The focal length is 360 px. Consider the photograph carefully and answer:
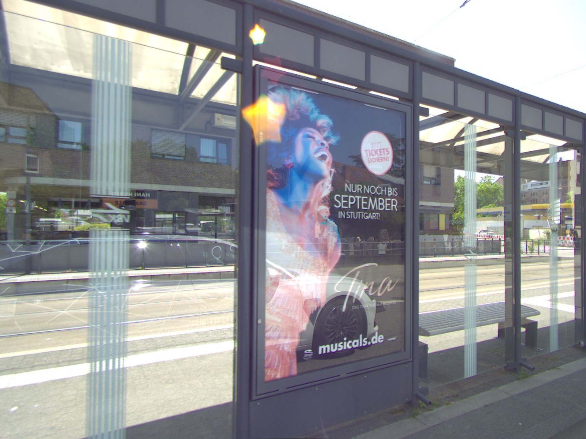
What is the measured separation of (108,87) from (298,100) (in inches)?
41.6

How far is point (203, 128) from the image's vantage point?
12.4 ft

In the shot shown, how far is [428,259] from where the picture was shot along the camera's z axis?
1558 cm

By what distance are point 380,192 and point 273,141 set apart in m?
0.88

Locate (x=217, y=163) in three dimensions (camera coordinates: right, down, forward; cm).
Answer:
(-488, -347, 2326)

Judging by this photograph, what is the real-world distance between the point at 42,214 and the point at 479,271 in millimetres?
33921

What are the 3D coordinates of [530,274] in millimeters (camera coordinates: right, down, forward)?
(8406, 1880, 12645)

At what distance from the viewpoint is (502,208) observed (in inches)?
136

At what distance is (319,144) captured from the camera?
232 cm

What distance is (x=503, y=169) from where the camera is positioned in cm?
348

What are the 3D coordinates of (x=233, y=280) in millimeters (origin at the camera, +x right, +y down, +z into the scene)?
(-1793, 1766, 10874)

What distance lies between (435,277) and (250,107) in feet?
36.5

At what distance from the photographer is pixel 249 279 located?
11284 mm

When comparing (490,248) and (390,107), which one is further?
(490,248)

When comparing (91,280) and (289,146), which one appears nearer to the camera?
(289,146)

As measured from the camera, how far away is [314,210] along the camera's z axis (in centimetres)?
228

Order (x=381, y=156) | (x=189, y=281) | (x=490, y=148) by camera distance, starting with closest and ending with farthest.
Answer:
1. (x=381, y=156)
2. (x=490, y=148)
3. (x=189, y=281)

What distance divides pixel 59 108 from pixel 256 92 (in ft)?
6.88

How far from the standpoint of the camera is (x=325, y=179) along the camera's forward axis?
7.61ft

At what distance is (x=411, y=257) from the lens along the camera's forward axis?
2665mm

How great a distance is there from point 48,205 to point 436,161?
35904mm

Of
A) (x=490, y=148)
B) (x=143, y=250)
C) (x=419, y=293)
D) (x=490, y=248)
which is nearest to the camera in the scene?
(x=490, y=148)

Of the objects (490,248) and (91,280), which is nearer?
(91,280)
